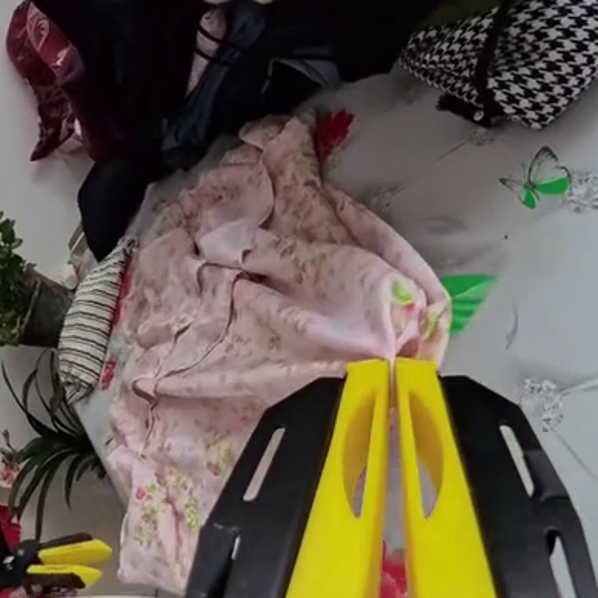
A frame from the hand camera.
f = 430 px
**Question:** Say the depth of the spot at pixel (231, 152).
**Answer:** 0.730 m

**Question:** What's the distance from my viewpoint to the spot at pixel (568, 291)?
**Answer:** 0.258 m

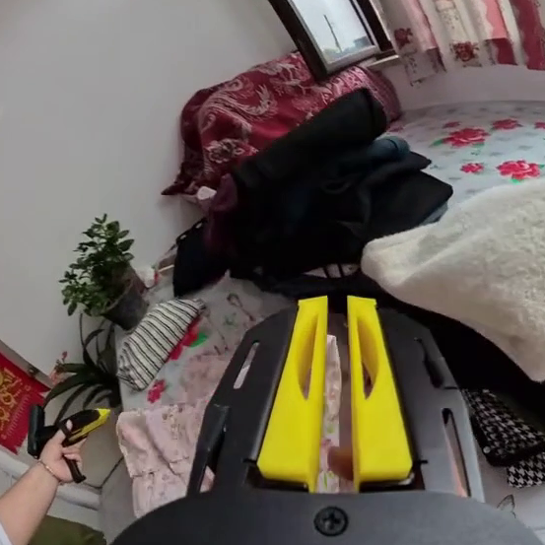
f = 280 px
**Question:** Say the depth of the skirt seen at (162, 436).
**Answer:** 0.616 m

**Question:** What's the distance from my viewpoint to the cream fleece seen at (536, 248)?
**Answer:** 0.131 m

